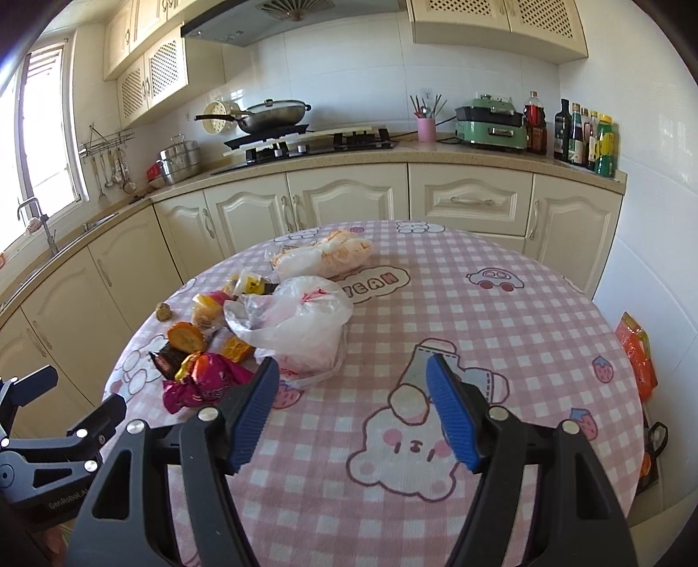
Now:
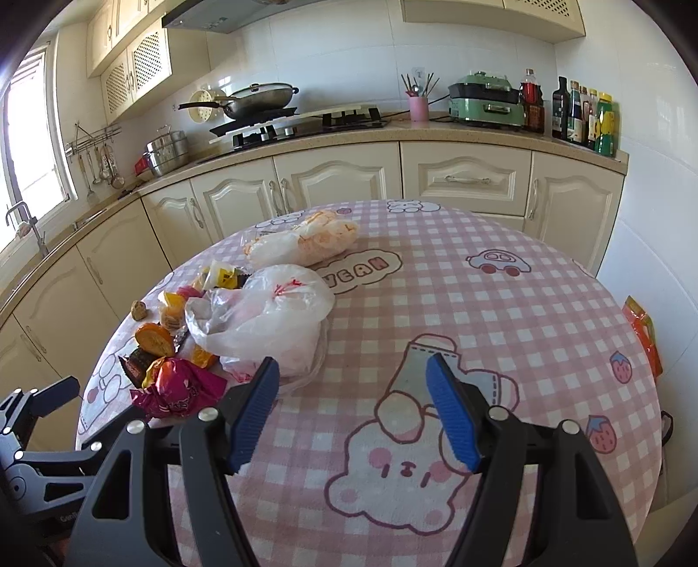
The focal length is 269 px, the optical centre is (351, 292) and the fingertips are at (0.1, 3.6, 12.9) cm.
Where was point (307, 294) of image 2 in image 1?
[331, 301]
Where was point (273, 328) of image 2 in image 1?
[307, 326]
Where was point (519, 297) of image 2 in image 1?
[512, 309]
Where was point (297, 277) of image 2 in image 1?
[322, 287]
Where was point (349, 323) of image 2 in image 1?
[364, 328]
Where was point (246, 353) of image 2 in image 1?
[283, 347]
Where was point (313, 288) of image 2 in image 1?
[336, 296]
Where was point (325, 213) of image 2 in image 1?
[343, 232]
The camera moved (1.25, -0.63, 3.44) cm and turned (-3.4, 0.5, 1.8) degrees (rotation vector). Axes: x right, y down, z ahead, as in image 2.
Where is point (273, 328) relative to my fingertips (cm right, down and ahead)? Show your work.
In image 1: (307, 326)
Lens distortion: small
With the camera's turn undone = (307, 326) rotated by (3.4, -0.5, -1.8) degrees = (306, 311)
Shift in x = 306 - 273 = 33 px
Pixels from centre = 306 - 351 = -45 px
Depth = (focal length * move right - pixels from centre * move ahead) / shift = (269 * 1.25 - (-45) * 3.44) / 33 = (336.25 - (-154.8)) / 33 = 491.05 / 33 = 14.9 cm
Right of the camera ≈ -4.5 cm
Down from the camera ≈ 2.1 cm
Offset = (right, down, depth) - fingertips = (-4.5, 2.1, 14.9) - (0.1, 3.6, 12.9) = (-4.6, -1.5, 2.0) cm
If I closed now, would that point be between the fingertips? no
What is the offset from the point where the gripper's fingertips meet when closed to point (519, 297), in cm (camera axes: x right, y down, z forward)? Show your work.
In image 1: (512, 309)
Lens distortion: noticeable, but triangulation still works here
With the camera's turn undone = (512, 309) rotated by (3.4, -0.5, -1.8) degrees = (509, 288)
Shift in x = 509 - 519 = -10 px
Pixels from centre = 509 - 351 = 158 px
Depth = (focal length * move right - pixels from centre * move ahead) / shift = (269 * 1.25 - 158 * 3.44) / (-10) = (336.25 - 543.52) / (-10) = -207.27 / (-10) = 20.7 cm
Right of the camera ≈ 15.0 cm
Down from the camera ≈ 0.5 cm
Offset = (right, down, depth) - fingertips = (15.0, 0.5, 20.7) - (0.1, 3.6, 12.9) = (14.9, -3.1, 7.8) cm
If I closed now, would that point be between the fingertips? no
